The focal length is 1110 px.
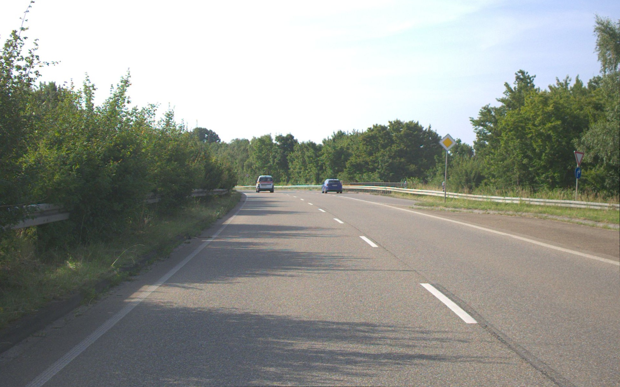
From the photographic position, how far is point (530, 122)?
6373 cm

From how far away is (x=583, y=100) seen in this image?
65010 millimetres

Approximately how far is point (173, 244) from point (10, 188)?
904cm

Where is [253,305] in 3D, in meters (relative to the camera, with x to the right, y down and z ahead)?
(-0.63, 1.32, 12.68)

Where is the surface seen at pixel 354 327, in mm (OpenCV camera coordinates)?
(456, 1348, 10903)

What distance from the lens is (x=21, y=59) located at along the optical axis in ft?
39.8

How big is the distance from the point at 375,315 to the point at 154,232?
36.6 feet

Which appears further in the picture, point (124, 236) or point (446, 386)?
point (124, 236)

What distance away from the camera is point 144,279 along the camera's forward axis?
15.6 metres

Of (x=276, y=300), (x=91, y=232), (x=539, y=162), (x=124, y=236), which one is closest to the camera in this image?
(x=276, y=300)

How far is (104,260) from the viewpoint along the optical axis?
15.5 meters

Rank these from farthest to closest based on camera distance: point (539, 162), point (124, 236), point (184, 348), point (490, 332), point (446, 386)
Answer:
point (539, 162) > point (124, 236) > point (490, 332) > point (184, 348) > point (446, 386)

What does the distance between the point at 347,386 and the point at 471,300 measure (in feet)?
18.4

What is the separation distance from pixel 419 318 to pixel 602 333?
1.99 m

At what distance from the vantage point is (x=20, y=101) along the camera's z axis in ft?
38.6

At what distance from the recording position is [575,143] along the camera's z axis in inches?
2582

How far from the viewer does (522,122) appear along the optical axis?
63978 millimetres

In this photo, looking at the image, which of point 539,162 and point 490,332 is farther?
point 539,162

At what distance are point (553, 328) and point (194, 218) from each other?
64.6ft

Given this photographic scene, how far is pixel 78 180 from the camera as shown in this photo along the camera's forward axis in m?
16.6

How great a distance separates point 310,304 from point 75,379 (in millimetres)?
4855

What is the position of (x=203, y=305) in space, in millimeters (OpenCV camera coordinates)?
(-1190, 1318, 12595)

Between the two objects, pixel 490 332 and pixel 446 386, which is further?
pixel 490 332
